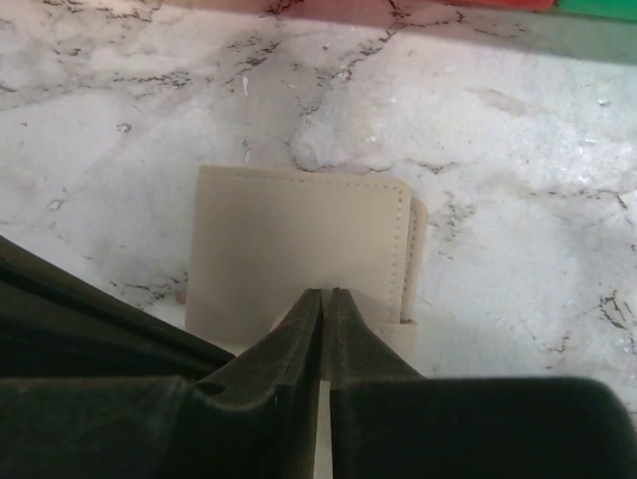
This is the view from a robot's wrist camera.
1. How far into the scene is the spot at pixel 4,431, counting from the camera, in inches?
1.3 in
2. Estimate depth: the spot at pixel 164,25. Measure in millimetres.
175 mm
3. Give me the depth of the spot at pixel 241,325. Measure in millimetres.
162 mm
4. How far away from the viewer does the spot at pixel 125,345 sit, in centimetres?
9.7 cm
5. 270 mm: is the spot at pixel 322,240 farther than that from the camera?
no
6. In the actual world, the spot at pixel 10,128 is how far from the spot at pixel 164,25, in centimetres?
7.8 cm
